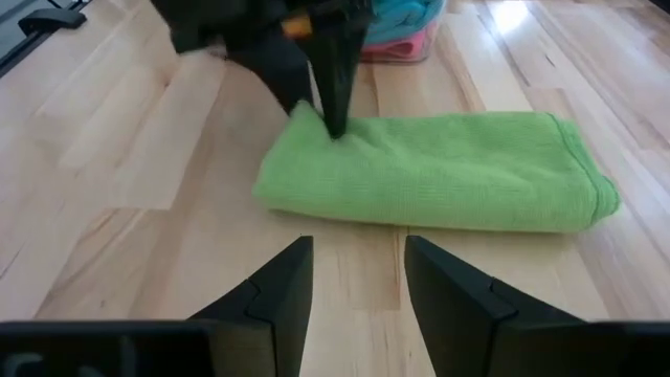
- How far away does the spot at pixel <160, 228> sit from the point where this was shot? No need to be exact. Answer in a sentence.
- The spot at pixel <160, 228> lies at roughly 204 millimetres from the camera.
- Check whether the spot at pixel <455, 300> lies at a greater depth than the spot at pixel <336, 175>.
- no
- Camera distance of the spot at pixel <503, 253>? No need to be exact. Answer in a sentence.
- Looking through the camera, the spot at pixel <503, 253> is about 199 millimetres away.
- Taking 400 millimetres as the threshold, is the spot at pixel <424, 187> beyond it from the camera?
- no
- Which sits in front relative to the camera, the spot at pixel <476, 82> or the spot at pixel <273, 310>? Answer in a sentence.
- Comparing how far the spot at pixel <476, 82> and the spot at pixel <273, 310> are from the camera, the nearer is the spot at pixel <273, 310>.
